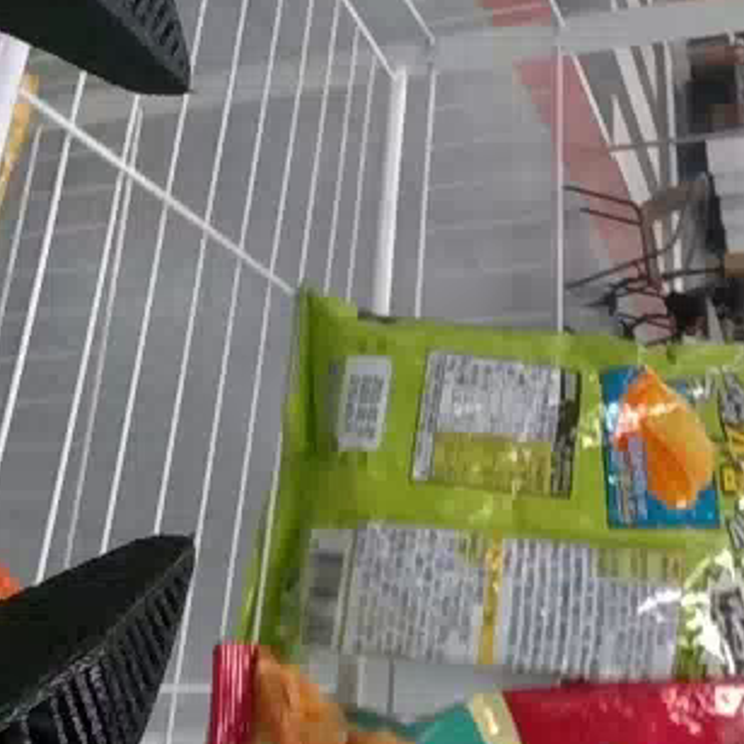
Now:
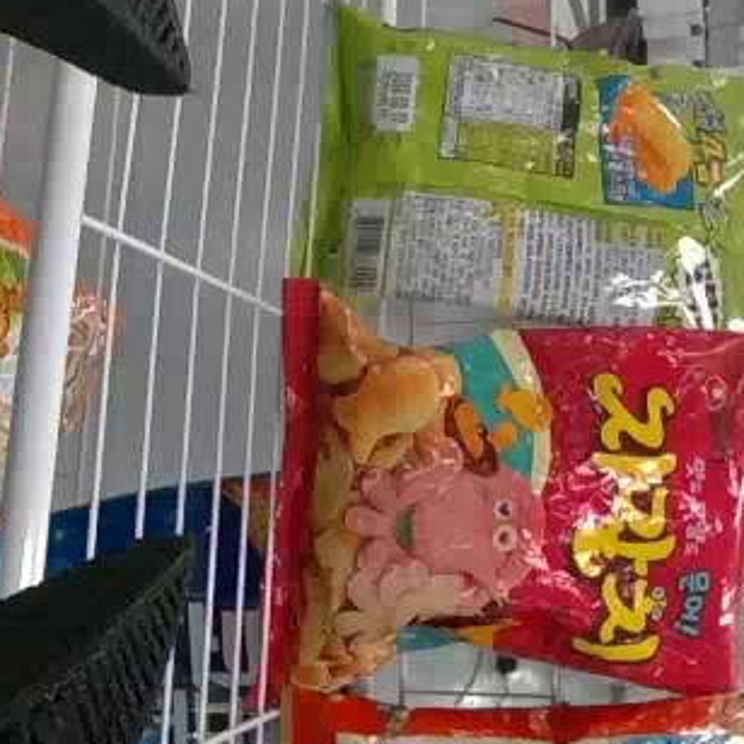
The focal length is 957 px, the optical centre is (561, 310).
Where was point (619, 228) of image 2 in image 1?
[627, 557]
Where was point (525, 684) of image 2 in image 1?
out of view
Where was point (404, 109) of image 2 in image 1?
[372, 423]
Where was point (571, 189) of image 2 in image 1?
[568, 511]
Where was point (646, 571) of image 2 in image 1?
out of view
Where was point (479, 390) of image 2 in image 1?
out of view
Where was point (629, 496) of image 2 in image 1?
out of view
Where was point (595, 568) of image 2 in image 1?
out of view
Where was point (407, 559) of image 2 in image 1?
out of view
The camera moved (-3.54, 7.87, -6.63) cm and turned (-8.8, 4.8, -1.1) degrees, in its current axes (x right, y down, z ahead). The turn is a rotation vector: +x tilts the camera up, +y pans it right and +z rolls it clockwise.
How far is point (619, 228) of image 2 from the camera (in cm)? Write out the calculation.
Same point in image 1: (627, 557)
Lens distortion: small
Corrected for the turn = (627, 557) rotated by (8.8, -4.8, 1.1) degrees = (543, 405)
Parallax in y = 405 - 228 = 177 px
Pixels from centre = 405 - 310 = 95 px
Depth = (focal length · move down - pixels from centre · move ahead) / parallax = (957 · 7.87 - 95 · (-6.63)) / 177 = (7531.59 - (-629.85)) / 177 = 8161.44 / 177 = 46.1 cm
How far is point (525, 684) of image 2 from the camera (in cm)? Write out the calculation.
Same point in image 1: out of view, so can't triangulate
Depth ≈ 41.5 cm
